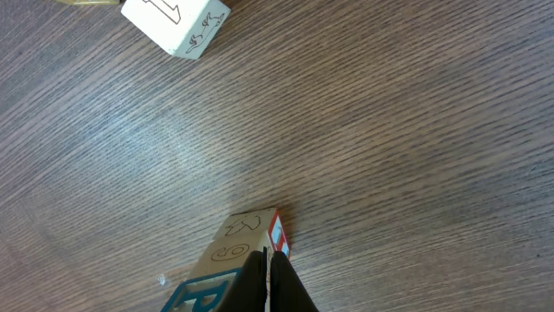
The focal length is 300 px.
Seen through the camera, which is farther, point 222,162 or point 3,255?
point 3,255

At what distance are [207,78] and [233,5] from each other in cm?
3.8

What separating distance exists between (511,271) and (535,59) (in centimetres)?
10.5

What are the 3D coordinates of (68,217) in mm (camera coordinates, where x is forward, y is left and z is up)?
(195, 140, -41)

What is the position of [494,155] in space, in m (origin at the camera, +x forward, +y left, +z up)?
(0.144, -0.103, 0.000)

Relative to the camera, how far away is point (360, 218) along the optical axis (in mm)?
162

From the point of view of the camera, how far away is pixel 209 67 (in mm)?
155

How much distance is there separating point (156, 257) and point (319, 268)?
104 millimetres

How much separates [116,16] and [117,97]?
43mm

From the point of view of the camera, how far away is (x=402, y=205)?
0.157 meters

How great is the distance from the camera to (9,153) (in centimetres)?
19.0

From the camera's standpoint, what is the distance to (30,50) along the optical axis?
170 mm

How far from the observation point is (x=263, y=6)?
14.4 centimetres

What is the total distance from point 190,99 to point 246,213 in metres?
0.071

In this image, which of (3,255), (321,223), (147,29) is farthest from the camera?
(3,255)

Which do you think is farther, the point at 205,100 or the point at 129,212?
the point at 129,212

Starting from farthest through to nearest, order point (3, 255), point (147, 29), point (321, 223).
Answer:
point (3, 255) → point (321, 223) → point (147, 29)

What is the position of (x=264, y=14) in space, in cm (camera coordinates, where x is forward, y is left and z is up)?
(14.5, 0.6, 6.9)

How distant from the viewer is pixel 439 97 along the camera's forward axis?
0.142 meters

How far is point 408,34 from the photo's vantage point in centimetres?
13.7

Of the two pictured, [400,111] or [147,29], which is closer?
[147,29]

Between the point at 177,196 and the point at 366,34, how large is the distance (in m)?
0.134

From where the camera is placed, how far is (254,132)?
0.160 meters
